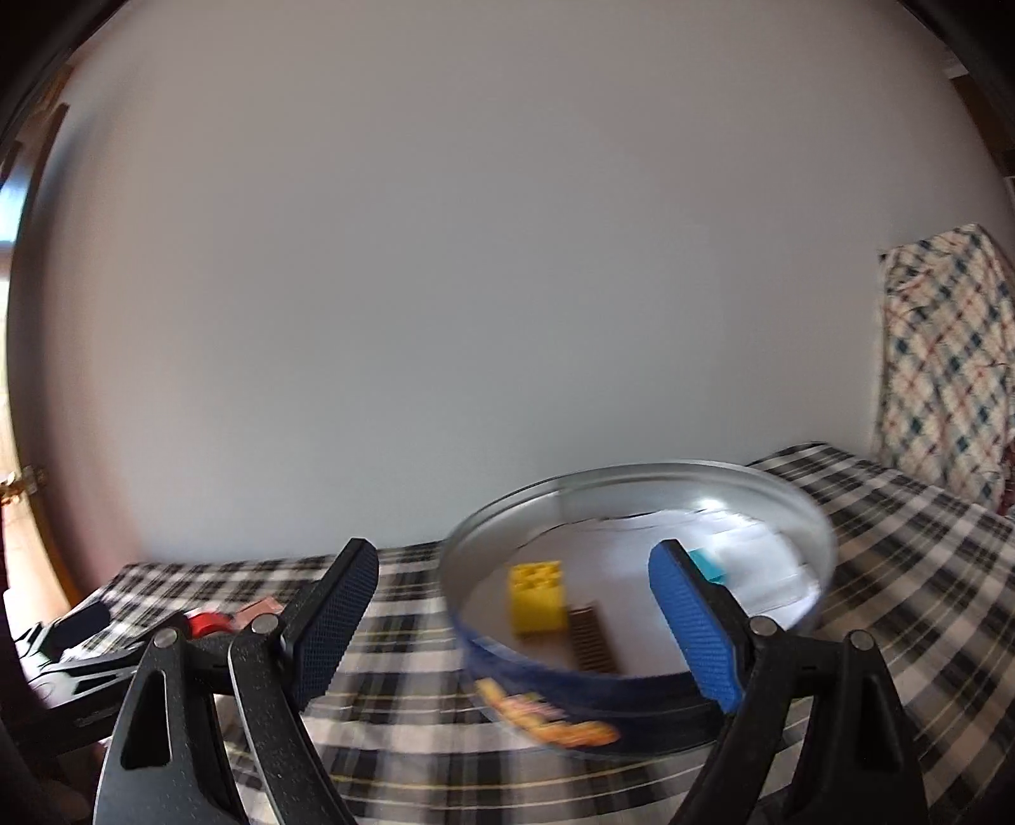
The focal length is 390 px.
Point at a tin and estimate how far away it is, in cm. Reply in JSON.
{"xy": [634, 692], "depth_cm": 11.8}
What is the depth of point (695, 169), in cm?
35.8
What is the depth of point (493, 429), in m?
0.41
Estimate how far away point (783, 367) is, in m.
0.42
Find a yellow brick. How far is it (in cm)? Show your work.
Location: (536, 597)
Opposite edges: (509, 602), (565, 596)
Apparent size = √((565 − 509)² + (602 − 596)²) = 56 px
Physical size ≈ 3.3 cm
Distance from the camera = focal length × physical size ÷ apparent size = 390 × 3.3 ÷ 56 = 23.0 cm
